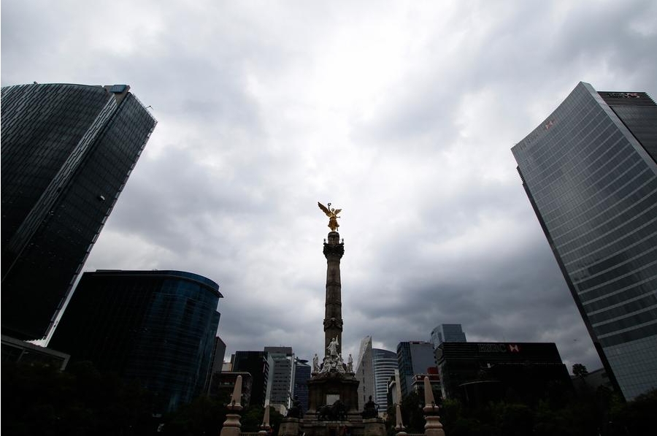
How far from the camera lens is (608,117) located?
72375 mm

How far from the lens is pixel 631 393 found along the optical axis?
61906mm

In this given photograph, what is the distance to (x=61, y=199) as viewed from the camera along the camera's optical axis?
2640 inches

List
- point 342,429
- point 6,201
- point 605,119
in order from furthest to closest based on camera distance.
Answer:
point 605,119
point 6,201
point 342,429

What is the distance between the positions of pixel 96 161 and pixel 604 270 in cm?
10733

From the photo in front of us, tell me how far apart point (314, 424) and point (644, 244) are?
69.2 meters

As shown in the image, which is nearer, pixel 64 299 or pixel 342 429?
pixel 342 429

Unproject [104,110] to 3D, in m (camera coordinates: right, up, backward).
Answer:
(-47.78, 22.92, -73.69)

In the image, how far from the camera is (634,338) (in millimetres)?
62625

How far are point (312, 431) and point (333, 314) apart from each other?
13014mm

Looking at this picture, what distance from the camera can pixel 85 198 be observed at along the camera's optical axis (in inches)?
2867

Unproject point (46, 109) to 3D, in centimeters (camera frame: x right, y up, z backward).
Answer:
(-5856, 2243, -7162)

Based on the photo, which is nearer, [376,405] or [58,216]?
[376,405]

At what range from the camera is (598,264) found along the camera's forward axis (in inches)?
2766

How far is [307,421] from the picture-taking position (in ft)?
98.7

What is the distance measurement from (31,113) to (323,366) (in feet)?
261

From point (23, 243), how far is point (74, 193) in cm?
1350

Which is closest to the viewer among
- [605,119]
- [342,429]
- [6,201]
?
[342,429]

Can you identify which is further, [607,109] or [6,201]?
[607,109]

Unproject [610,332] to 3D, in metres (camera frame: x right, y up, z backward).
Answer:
(54.48, -22.13, -66.62)

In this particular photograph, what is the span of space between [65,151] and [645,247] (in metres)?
109

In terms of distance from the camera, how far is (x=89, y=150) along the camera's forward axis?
7169 centimetres

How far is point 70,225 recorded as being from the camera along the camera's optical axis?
228 ft
